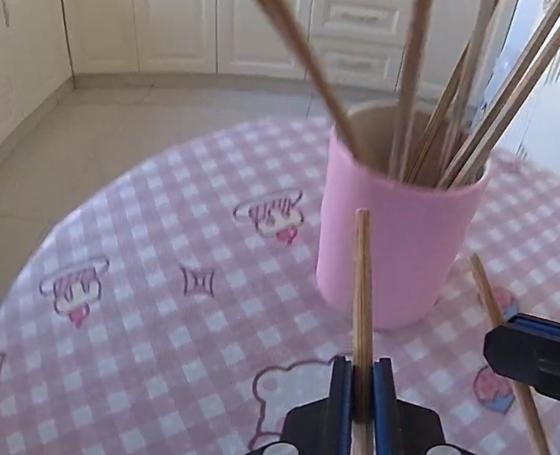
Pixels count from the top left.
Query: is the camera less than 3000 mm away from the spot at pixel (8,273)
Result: Yes
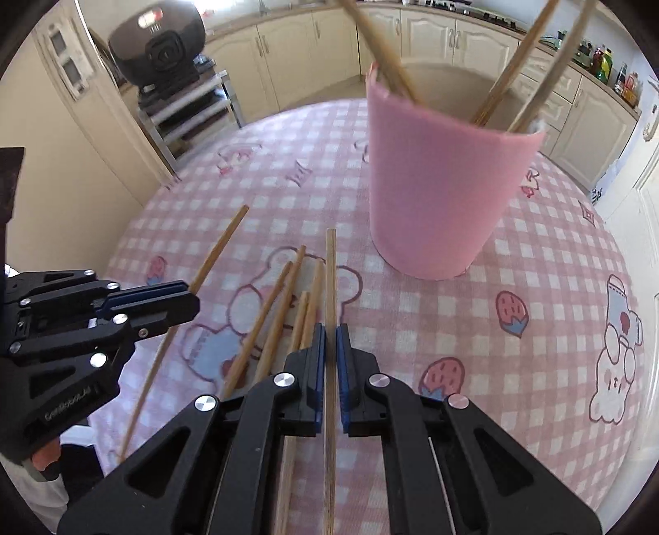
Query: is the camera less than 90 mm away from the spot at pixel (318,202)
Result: No
